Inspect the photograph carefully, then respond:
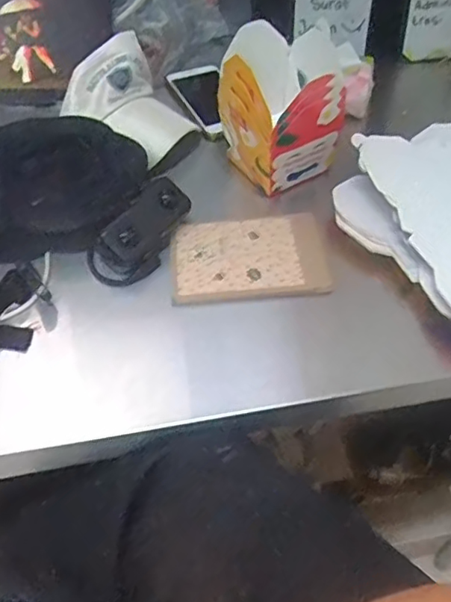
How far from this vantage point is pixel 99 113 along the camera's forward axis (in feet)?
2.255

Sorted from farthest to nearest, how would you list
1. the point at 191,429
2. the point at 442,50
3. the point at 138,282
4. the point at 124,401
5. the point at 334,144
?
1. the point at 442,50
2. the point at 334,144
3. the point at 138,282
4. the point at 124,401
5. the point at 191,429

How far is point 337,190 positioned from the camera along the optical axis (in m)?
0.587

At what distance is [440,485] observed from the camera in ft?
3.459

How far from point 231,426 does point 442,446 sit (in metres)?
0.760

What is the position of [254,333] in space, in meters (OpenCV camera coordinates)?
(0.028, 0.030, 0.544)

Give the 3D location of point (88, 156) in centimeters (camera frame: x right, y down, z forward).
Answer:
(-15.0, -15.9, 64.7)

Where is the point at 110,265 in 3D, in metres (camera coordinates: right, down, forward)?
(-0.112, -0.035, 0.581)

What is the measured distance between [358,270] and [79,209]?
297 mm

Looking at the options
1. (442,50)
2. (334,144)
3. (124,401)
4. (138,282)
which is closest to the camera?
(124,401)

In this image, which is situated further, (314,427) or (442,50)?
(442,50)

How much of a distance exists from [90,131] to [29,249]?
153 millimetres

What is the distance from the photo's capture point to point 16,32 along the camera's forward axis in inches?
30.15

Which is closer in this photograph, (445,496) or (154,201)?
(154,201)

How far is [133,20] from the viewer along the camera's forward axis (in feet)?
2.580

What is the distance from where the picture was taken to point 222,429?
478mm

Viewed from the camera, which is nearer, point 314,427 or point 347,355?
point 314,427

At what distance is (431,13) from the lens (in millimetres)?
810

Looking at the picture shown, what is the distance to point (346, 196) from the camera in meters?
0.584

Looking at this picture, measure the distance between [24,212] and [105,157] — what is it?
103 mm

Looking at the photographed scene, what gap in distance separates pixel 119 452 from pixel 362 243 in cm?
29.8

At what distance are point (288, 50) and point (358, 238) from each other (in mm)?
253

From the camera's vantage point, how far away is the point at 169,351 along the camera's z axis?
0.540 metres
